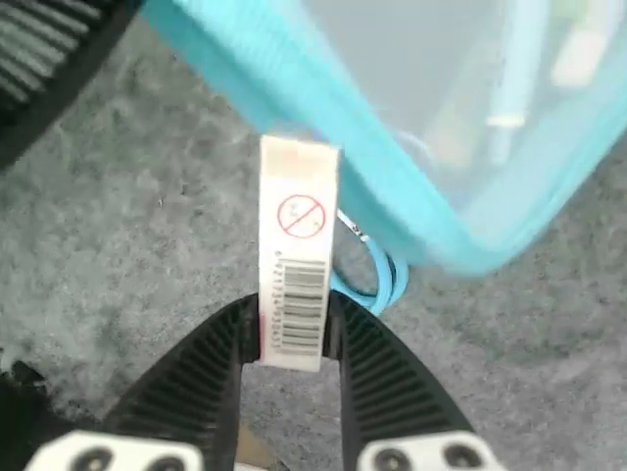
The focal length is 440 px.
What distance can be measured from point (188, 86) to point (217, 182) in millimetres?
38

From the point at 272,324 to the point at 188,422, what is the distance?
0.038m

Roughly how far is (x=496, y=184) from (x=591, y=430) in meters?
0.157

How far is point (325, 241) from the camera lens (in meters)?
0.105

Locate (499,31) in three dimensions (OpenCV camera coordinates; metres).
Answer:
(0.065, -0.075, 0.163)

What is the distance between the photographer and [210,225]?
193 mm

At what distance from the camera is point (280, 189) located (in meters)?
0.097

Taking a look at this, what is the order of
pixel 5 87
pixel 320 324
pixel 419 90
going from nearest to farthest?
pixel 5 87 < pixel 320 324 < pixel 419 90

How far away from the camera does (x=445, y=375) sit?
8.82 inches

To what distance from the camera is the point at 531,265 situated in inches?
7.96

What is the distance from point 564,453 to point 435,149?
192mm

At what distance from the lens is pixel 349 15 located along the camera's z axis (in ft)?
0.523

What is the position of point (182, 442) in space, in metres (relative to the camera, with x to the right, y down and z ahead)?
(-0.024, 0.036, 0.077)

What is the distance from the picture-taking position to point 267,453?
0.244 metres

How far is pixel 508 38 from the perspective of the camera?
0.164 m

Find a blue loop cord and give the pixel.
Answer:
(376, 274)

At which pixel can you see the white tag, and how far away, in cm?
[296, 250], 10.5 cm

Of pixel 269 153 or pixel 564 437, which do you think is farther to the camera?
pixel 564 437

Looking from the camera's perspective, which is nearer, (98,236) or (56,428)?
(98,236)
